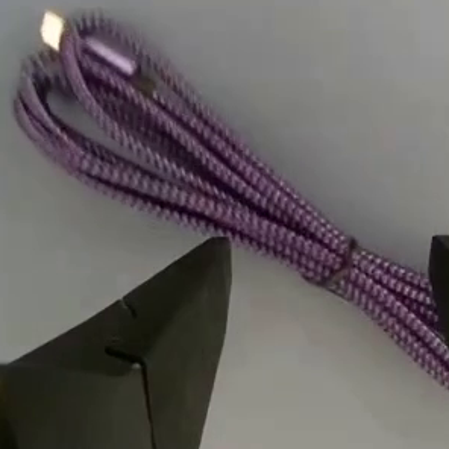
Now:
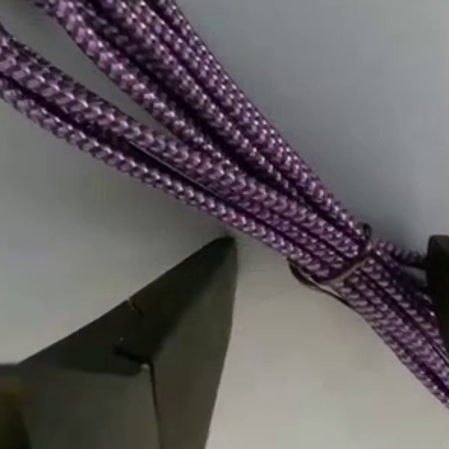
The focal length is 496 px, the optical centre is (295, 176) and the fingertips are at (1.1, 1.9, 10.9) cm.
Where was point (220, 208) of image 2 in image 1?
[228, 234]
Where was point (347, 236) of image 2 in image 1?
[332, 251]
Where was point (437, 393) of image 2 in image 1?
[435, 377]
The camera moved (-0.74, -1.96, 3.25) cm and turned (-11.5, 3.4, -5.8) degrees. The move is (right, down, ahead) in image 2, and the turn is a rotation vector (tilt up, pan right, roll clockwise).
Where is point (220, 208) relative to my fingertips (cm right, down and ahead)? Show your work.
Same point in image 1: (228, 234)
Lens distortion: small
Corrected for the turn = (228, 234) rotated by (11.5, -3.4, 5.8) degrees = (197, 126)
Parallax in y = 126 − 208 = -82 px
Pixels from centre = 126 − 176 = -50 px
Depth = (focal length × move down − pixels from centre × move ahead) ÷ parallax = (496 × (-1.96) − (-50) × 3.25) ÷ (-82) = (-972.16 − (-162.5)) ÷ (-82) = -809.66 ÷ (-82) = 9.9 cm
Right of the camera = (x − centre x) × depth ÷ focal length = (220 − 295) × 9.9 ÷ 496 = -1.5 cm
Down from the camera = (y − centre y) × depth ÷ focal length = (208 − 176) × 9.9 ÷ 496 = 0.6 cm
Offset = (right, down, depth) − fingertips = (-1.5, 0.6, 9.9) − (1.1, 1.9, 10.9) = (-2.6, -1.3, -1.0) cm
Would closing now pinch that exact spot? maybe
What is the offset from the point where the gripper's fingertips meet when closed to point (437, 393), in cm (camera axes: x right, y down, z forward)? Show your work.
Same point in image 1: (435, 377)
Lens distortion: small
Corrected for the turn = (435, 377) rotated by (11.5, -3.4, 5.8) degrees = (382, 277)
Parallax in y = 277 − 393 = -116 px
Pixels from centre = 277 − 176 = 101 px
Depth = (focal length × move down − pixels from centre × move ahead) ÷ parallax = (496 × (-1.96) − 101 × 3.25) ÷ (-116) = (-972.16 − 328.25) ÷ (-116) = -1300.41 ÷ (-116) = 11.2 cm
Right of the camera = (x − centre x) × depth ÷ focal length = (437 − 295) × 11.2 ÷ 496 = 3.2 cm
Down from the camera = (y − centre y) × depth ÷ focal length = (393 − 176) × 11.2 ÷ 496 = 4.9 cm
Offset = (right, down, depth) − fingertips = (3.2, 4.9, 11.2) − (1.1, 1.9, 10.9) = (2.1, 3.0, 0.3) cm
Would closing now pinch that exact spot? no
